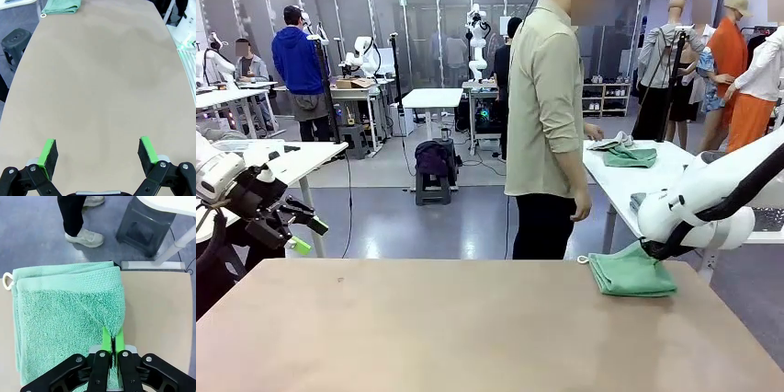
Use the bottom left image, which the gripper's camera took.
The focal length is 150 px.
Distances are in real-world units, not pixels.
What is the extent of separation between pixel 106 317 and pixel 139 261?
981 mm

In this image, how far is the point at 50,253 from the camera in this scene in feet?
3.78

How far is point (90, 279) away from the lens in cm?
15.0

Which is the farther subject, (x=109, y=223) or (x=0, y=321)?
(x=109, y=223)

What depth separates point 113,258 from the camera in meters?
1.11

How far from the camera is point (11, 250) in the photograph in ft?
3.90

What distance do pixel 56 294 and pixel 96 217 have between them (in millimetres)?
1183

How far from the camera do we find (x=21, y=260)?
1169 millimetres

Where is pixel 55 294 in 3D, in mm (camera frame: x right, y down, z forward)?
(-49, 0, 169)

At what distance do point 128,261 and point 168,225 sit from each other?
416 mm

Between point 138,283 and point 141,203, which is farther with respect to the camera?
point 141,203

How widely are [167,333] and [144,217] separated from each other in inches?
27.19

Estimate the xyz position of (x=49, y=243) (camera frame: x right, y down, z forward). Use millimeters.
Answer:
(-412, -423, 1160)

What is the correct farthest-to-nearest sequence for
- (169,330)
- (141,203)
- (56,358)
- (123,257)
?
(123,257) > (141,203) > (169,330) > (56,358)

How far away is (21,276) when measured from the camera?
0.19 m

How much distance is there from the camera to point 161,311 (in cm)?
19.8

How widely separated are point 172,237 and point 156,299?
1141 mm

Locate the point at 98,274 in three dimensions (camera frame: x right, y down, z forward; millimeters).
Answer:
(0, -19, 146)

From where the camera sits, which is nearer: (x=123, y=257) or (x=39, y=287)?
(x=39, y=287)

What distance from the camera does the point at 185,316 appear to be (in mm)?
195

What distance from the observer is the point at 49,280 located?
0.17 metres

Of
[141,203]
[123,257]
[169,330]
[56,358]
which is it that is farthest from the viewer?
[123,257]

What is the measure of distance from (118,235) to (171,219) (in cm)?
41.4
